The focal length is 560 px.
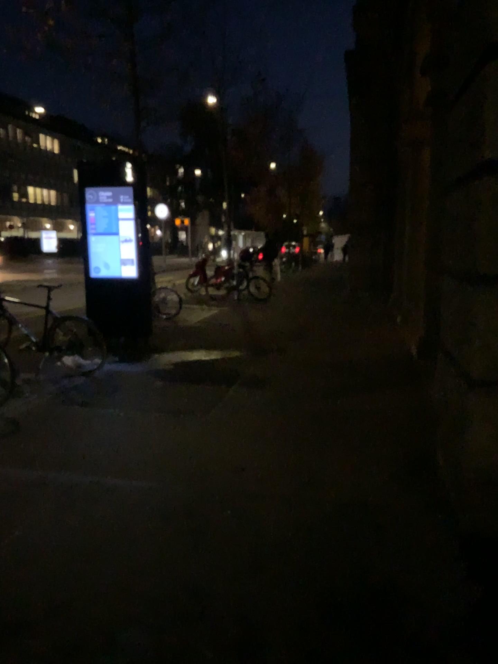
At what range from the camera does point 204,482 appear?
337cm

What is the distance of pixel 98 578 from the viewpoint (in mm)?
2387

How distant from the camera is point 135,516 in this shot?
2.92m

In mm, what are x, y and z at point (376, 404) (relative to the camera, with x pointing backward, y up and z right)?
(-4805, -690, 1107)

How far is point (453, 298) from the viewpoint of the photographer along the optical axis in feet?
10.2

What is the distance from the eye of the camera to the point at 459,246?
307 centimetres

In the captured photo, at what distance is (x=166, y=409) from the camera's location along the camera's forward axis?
187 inches

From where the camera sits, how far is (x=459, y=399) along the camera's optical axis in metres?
2.93

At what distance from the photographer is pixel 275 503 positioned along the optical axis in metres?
3.11

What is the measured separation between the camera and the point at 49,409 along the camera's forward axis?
4.68m

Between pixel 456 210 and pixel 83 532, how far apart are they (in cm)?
256

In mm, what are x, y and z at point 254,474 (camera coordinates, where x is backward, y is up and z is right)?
(-3496, -942, 39)

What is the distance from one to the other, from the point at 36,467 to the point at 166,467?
0.82 meters

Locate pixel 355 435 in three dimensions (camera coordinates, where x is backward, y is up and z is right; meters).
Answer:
(-4.17, -0.83, 0.81)
